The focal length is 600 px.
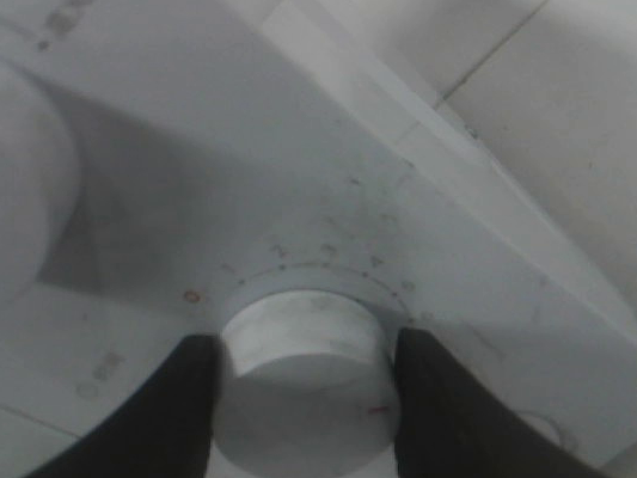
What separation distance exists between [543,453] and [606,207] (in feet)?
0.627

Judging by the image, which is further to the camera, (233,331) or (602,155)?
(602,155)

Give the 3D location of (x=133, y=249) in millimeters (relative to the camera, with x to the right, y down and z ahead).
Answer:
(-34, 2, 109)

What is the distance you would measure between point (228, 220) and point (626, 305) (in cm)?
15.4

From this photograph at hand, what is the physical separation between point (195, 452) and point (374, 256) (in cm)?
4.8

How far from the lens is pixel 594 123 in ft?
0.910

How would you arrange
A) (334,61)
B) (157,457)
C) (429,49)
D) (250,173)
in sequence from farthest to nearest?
(429,49) → (334,61) → (250,173) → (157,457)

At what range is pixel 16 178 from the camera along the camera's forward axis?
0.083 meters

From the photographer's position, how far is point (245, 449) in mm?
113

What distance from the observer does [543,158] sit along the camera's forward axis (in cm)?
29.0

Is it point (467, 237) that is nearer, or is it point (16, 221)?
point (16, 221)

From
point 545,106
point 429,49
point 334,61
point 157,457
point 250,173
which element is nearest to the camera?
point 157,457

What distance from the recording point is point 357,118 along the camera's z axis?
0.102 m

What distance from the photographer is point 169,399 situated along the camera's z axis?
89mm

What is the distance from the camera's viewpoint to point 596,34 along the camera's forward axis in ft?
1.039

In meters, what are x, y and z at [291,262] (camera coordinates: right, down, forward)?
(-0.005, 0.005, 0.116)

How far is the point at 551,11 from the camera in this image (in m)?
0.364

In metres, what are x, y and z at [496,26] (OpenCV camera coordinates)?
(0.118, -0.141, 0.398)

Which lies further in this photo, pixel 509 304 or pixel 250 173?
pixel 509 304

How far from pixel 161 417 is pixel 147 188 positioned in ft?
0.130

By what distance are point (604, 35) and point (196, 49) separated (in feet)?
0.936

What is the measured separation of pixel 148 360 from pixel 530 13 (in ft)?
1.132

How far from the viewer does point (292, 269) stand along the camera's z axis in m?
0.117
